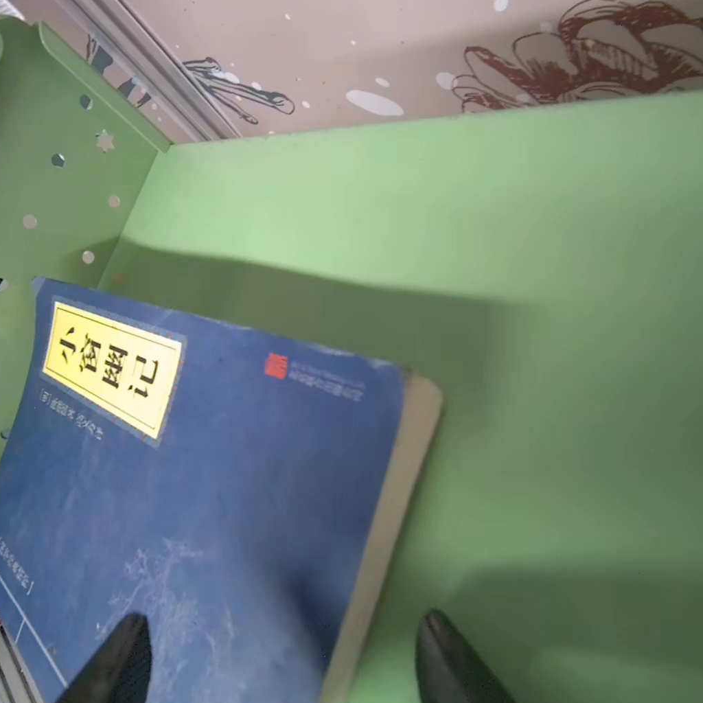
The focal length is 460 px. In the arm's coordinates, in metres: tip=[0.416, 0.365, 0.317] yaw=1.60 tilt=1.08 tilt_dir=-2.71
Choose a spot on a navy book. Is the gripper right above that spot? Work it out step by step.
Navy book: at (206, 473)
Spot straight below the gripper: (300, 634)
Error right in the image ≈ -0.027 m
Error up in the image ≈ 0.037 m
Image right, in the arm's axes = (cos(yaw), sin(yaw)) = (cos(1.60), sin(1.60)) = (-0.029, 1.000)
Image up, in the arm's axes = (-sin(yaw), cos(yaw)) = (-1.000, -0.029)
Move = error right × image right + error up × image up = -0.027 × (-0.029, 1.000) + 0.037 × (-1.000, -0.029) = (-0.036, -0.028) m
Goal = tip + move = (0.416, 0.365) + (-0.036, -0.028) = (0.380, 0.337) m
Distance to move = √((-0.036)² + (-0.028)²) = 0.046 m
Lined up (within 0.02 m)? 0.046 ≥ 0.02, so no
